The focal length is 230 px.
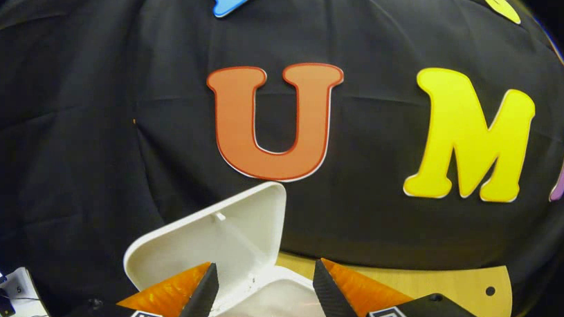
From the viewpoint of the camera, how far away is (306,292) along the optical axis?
25.6 centimetres

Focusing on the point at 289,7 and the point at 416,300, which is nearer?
the point at 416,300

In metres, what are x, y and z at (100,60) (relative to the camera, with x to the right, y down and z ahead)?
(-0.530, -0.352, 0.429)

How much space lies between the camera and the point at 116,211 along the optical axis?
1.805 ft

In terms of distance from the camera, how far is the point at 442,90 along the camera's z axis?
322 millimetres

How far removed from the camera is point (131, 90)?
0.54 m

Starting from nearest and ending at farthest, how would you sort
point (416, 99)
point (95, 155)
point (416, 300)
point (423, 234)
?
point (416, 300) → point (416, 99) → point (423, 234) → point (95, 155)

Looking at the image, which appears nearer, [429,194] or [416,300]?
[416,300]

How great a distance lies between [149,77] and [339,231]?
0.69m

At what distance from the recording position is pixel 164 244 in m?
0.13

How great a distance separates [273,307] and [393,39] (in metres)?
0.60

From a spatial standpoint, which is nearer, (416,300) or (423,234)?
(416,300)

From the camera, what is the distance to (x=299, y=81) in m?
0.41

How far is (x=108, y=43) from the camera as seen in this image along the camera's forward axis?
42.5cm

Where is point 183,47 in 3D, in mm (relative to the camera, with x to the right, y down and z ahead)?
(-251, -337, 470)

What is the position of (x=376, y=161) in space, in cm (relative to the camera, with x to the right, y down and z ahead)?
(18.6, 0.4, 40.6)

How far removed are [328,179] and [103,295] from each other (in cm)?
95.7

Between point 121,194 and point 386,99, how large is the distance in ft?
2.53

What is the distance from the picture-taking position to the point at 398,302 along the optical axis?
73 millimetres

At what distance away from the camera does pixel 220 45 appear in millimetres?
444

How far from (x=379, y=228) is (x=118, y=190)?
2.451ft

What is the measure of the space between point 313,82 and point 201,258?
385mm

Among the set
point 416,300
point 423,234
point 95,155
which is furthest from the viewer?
point 95,155
